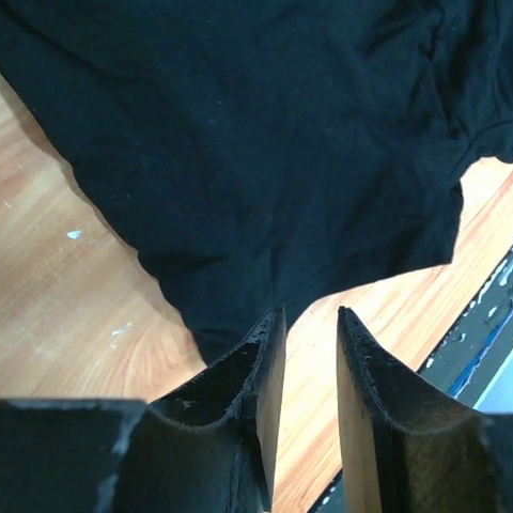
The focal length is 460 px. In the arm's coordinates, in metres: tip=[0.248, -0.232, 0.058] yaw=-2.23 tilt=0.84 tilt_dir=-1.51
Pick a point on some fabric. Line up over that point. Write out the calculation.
Fabric: pixel (270, 127)
Spot straight below the gripper: (233, 269)
Gap right in the image ≈ 0.018 m
Gap up in the image ≈ 0.053 m
Image right, in the arm's axes = (cos(yaw), sin(yaw)) = (cos(-2.23), sin(-2.23)) = (-0.612, -0.790)
Image up, in the arm's axes = (-sin(yaw), cos(yaw)) = (0.790, -0.612)
Move = gap right × image right + gap up × image up = 0.018 × (-0.612, -0.790) + 0.053 × (0.790, -0.612) = (0.031, -0.047) m
Target = tip + move = (0.248, -0.232) + (0.031, -0.047) = (0.279, -0.279) m
Distance to move = √(0.031² + (-0.047)²) = 0.056 m
Lined up already (within 0.02 m)? 0.056 ≥ 0.02, so no
